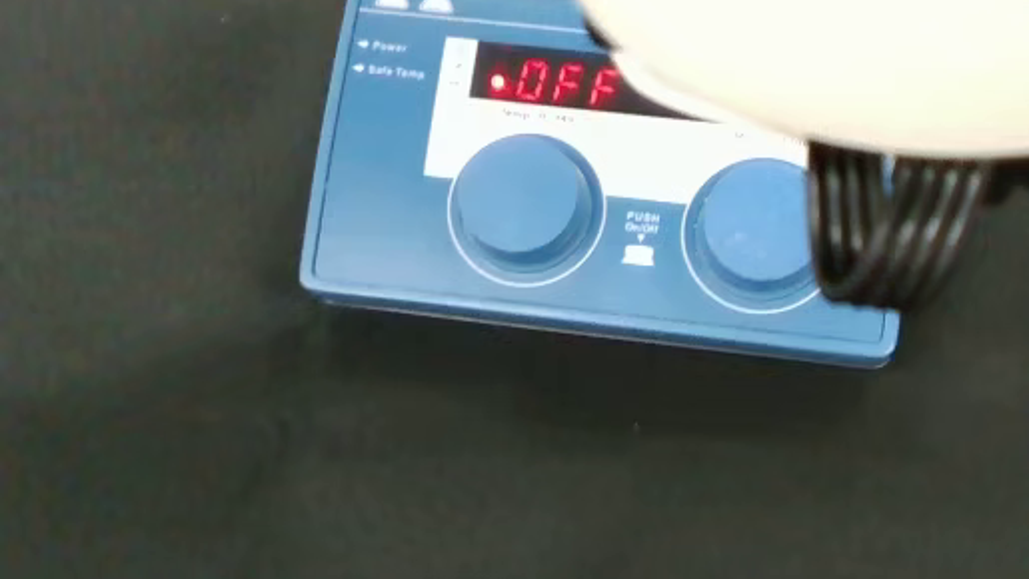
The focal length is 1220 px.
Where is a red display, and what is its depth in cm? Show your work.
Pixel: (522, 74)
Edges: (576, 109), (581, 55)
Apparent size = √((581 - 576)² + (109 - 55)²) = 54 px
True size ≈ 1.5 cm
Distance from the camera = focal length · true size / apparent size = 1220 · 1.5 / 54 = 33.9 cm
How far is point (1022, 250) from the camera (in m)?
0.353
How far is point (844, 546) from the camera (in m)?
0.308
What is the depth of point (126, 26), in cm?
40.5
